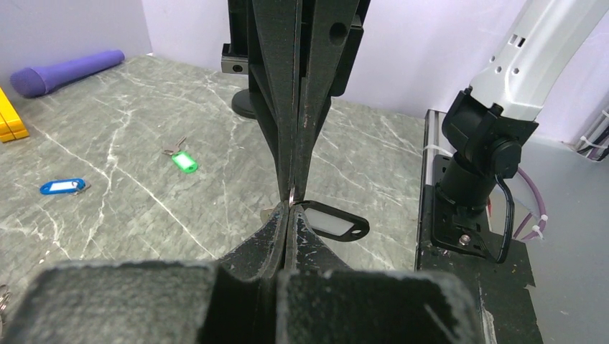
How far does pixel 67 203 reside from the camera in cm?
37.1

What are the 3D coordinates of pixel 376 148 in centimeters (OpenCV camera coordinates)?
(12.4, -4.3, 52.9)

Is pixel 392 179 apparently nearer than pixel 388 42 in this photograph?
Yes

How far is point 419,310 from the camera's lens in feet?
0.102

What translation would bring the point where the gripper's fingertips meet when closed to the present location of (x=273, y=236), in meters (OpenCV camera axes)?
(-0.004, 0.003, -0.050)

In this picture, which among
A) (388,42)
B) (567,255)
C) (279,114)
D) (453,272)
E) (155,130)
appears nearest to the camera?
(279,114)

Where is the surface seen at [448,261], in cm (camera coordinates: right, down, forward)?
(16.5, 10.1, 35.2)

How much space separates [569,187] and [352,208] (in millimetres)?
369

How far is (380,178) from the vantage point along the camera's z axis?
18.41 inches

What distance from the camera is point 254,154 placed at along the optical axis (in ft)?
1.586

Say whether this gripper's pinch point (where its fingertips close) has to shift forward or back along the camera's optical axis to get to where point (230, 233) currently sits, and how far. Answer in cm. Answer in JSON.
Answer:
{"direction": "forward", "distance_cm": 21.0}

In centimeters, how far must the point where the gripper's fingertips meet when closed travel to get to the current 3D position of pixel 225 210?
25.5

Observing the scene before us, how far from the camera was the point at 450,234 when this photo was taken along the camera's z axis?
37.4cm

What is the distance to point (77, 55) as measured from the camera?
24.95 inches

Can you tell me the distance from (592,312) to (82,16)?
0.928 meters

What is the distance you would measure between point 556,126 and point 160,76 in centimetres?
82.7

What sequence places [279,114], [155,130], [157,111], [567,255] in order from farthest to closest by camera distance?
[157,111] → [155,130] → [567,255] → [279,114]

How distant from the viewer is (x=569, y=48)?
28.5 cm

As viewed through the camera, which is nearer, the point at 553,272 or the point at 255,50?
the point at 255,50

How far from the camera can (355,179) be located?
18.01 inches

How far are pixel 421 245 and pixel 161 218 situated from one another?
1.019 feet

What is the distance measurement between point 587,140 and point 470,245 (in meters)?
0.424

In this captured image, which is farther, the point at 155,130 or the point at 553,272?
the point at 155,130

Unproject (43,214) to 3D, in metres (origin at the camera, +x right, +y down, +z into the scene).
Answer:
(-0.300, 0.047, 0.353)

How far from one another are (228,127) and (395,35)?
37.1 cm

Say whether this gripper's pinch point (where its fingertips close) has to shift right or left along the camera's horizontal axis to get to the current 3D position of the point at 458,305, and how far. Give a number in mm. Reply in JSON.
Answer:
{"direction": "right", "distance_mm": 22}

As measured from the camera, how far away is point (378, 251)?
358mm
